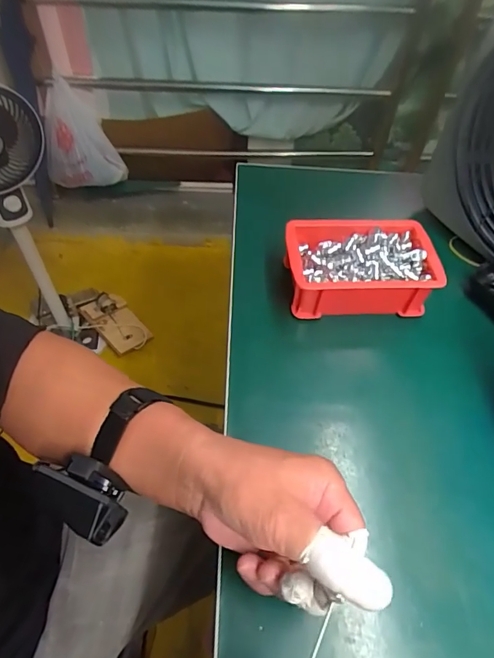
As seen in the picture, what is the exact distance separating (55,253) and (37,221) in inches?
5.74

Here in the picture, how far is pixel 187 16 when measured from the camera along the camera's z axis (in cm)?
120.4

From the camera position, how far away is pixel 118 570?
1.572 ft

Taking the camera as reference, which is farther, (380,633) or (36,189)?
(36,189)

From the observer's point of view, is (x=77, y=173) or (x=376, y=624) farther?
(x=77, y=173)

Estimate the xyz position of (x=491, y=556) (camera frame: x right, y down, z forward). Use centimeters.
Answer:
(18.5, 17.2, 33.1)

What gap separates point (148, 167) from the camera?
1619 mm

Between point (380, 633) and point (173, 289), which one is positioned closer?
point (380, 633)

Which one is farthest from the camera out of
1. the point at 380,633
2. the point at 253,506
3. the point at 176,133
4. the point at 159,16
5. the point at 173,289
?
the point at 173,289

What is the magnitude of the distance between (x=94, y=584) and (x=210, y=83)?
54.44 inches

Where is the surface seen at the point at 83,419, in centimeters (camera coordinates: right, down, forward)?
(-12.0, 6.6, 32.1)

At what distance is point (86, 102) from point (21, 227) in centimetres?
59.6

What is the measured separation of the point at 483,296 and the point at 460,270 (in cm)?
5.7

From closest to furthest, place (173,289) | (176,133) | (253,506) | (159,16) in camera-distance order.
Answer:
1. (253,506)
2. (159,16)
3. (176,133)
4. (173,289)

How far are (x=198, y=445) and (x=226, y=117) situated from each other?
1.412m

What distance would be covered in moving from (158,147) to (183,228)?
30.5 centimetres

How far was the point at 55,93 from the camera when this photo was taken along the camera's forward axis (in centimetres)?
132.5

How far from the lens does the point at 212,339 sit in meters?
1.577

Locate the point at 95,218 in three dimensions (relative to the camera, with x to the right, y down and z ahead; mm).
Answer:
(-578, -421, 1661)

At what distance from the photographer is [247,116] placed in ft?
4.722

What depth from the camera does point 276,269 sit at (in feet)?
1.610

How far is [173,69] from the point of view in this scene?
1.361 meters

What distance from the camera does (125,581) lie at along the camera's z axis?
0.480 meters
